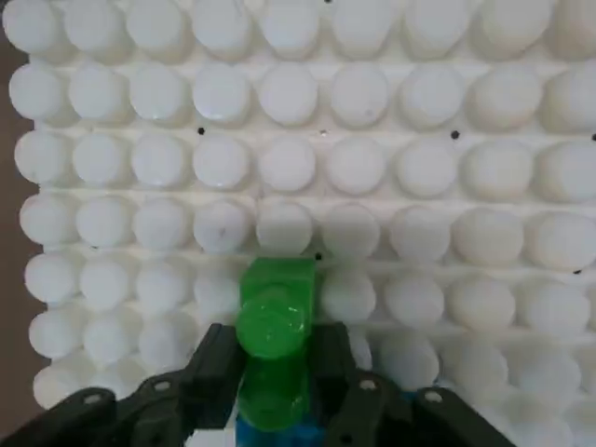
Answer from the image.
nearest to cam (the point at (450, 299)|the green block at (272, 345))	The green block at (272, 345).
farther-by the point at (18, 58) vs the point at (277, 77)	0.050 meters.
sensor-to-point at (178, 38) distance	0.167 meters.
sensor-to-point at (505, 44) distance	0.150 meters.
